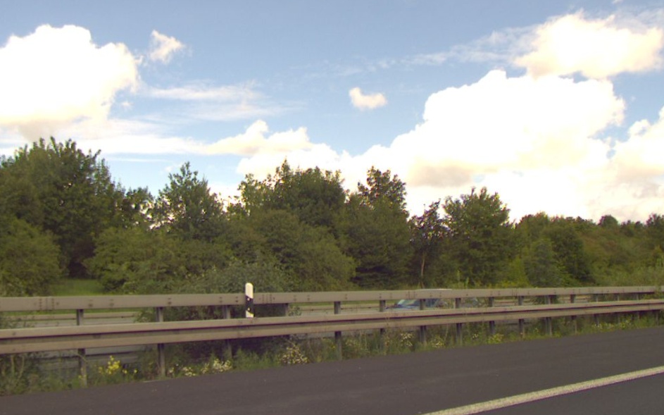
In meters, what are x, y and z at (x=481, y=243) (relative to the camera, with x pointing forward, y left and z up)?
(55.69, -11.30, -2.70)

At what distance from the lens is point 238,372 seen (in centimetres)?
964

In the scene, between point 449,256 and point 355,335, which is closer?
point 355,335

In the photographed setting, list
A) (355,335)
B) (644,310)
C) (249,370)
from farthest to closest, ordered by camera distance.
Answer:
(644,310)
(355,335)
(249,370)

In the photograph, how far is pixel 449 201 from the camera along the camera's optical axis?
5696 centimetres

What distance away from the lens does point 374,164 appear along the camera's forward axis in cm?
5283

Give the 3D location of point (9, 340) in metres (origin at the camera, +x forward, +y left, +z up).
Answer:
(8.33, 4.07, -1.61)

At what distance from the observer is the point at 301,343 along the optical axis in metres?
13.8

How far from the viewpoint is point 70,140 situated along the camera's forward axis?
43.9 metres

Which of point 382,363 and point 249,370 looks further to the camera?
point 382,363

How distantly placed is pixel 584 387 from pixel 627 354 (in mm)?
4576

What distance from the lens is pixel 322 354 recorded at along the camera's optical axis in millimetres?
12430

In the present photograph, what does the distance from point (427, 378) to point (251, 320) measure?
10.3 feet

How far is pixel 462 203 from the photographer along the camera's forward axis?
186 feet

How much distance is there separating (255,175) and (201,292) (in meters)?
40.8

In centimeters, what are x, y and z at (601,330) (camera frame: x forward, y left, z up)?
(1840, -668, -298)

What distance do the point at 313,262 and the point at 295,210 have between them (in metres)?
5.49

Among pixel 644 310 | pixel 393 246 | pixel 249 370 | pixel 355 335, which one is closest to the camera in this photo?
pixel 249 370

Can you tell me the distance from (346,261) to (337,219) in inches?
185

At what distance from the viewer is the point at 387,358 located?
456 inches

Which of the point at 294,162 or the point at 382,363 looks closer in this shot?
the point at 382,363

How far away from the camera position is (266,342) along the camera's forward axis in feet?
39.3

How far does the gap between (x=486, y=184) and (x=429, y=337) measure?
4180 cm
